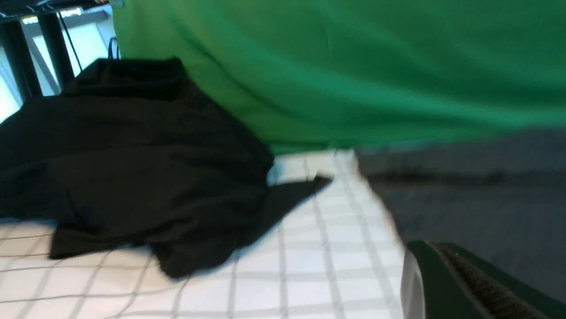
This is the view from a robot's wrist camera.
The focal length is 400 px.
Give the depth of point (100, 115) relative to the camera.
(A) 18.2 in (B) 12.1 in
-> (A) 18.2 in
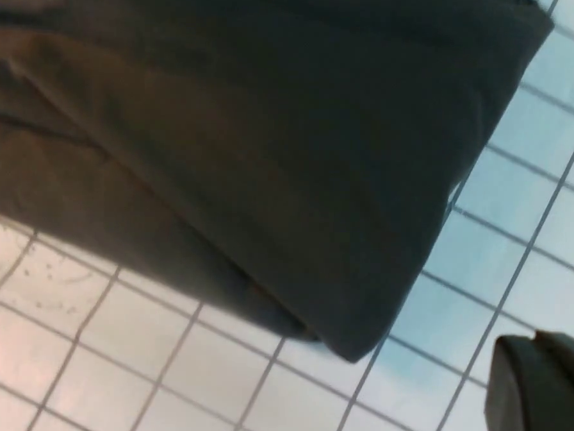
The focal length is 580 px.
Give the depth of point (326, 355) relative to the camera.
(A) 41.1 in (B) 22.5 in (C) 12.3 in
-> (C) 12.3 in
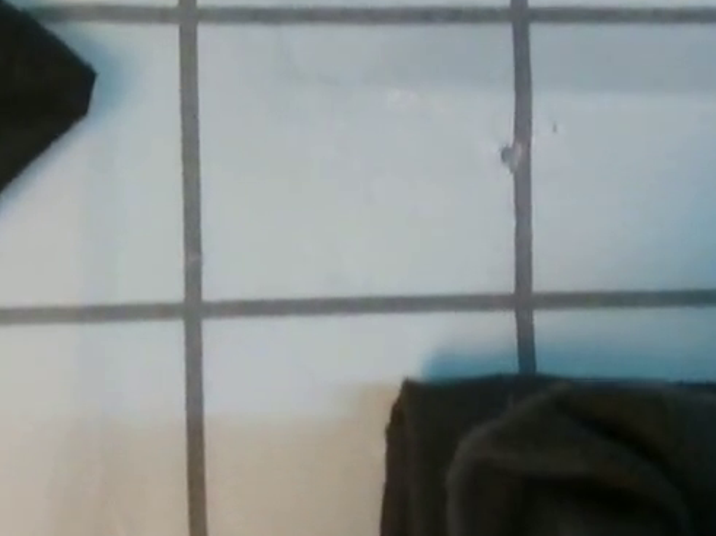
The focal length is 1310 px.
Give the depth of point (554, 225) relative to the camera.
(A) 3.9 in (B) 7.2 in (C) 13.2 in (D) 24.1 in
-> (B) 7.2 in
